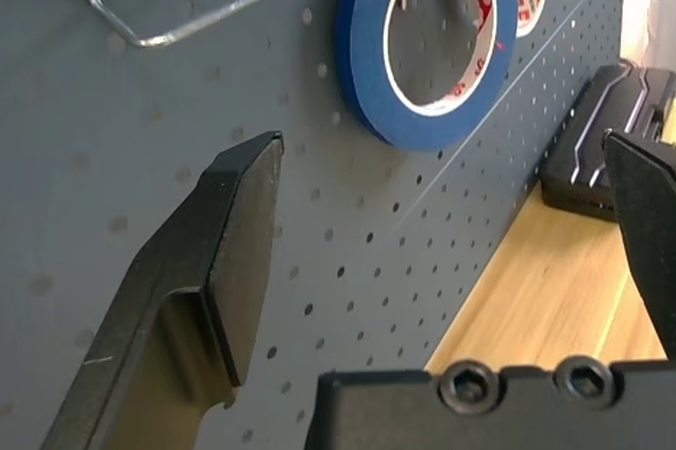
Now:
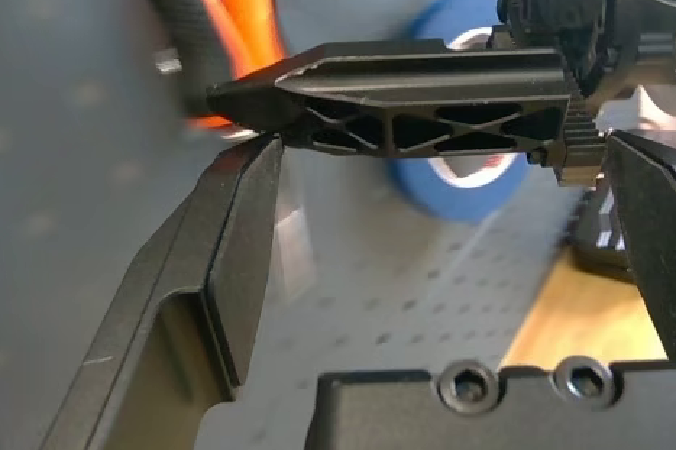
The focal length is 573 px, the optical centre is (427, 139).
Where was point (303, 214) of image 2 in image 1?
hidden
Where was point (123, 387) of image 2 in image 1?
on the gripper
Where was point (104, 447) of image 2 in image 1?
on the gripper
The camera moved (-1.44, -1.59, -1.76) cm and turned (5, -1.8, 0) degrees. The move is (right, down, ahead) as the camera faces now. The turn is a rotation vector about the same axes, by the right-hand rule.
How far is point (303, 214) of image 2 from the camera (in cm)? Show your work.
In image 1: hidden, so can't triangulate
Estimated depth: about 32.5 cm
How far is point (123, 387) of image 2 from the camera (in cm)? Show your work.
In image 1: it moves with the camera, so can't triangulate
Estimated depth: about 6.5 cm
